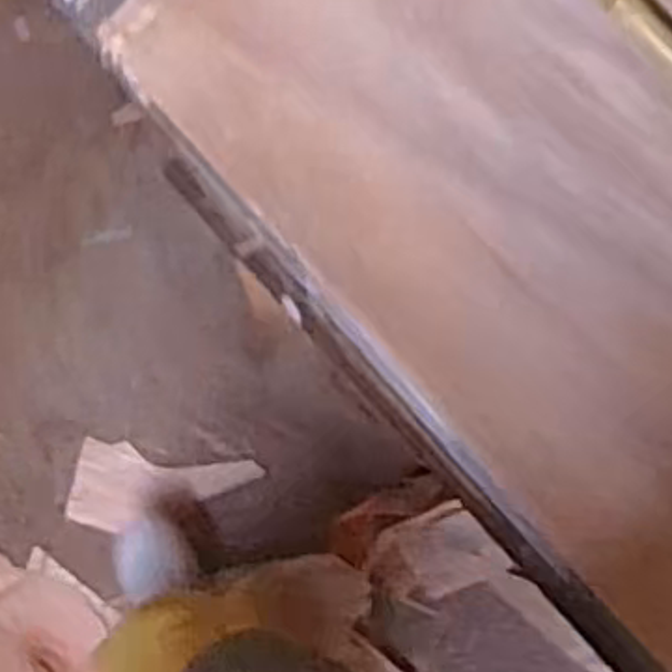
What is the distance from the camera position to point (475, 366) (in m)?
0.70

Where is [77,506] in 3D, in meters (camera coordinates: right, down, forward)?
(-0.328, 0.216, 1.377)

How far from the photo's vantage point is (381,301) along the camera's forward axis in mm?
699

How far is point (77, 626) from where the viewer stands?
1341 mm

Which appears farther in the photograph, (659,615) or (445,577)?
(445,577)

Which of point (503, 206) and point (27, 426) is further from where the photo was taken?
point (27, 426)

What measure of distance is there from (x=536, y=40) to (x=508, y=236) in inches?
4.46

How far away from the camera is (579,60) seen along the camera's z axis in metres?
0.70

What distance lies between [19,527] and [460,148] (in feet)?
2.90

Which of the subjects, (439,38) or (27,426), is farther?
(27,426)

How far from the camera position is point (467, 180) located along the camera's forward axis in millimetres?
705

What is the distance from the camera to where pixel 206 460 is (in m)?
1.41

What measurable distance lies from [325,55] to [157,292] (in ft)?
2.63

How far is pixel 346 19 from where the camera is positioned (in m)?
0.70

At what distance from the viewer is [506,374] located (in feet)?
2.28

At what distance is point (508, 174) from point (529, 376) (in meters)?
0.12

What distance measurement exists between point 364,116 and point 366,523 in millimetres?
789

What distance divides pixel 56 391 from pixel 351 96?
83.0 centimetres

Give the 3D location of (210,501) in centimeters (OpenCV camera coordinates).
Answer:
(-15.8, 20.8, 138.9)

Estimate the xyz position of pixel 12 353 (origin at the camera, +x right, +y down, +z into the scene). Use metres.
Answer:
(-0.421, 0.021, 1.419)

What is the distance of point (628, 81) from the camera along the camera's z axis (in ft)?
2.29
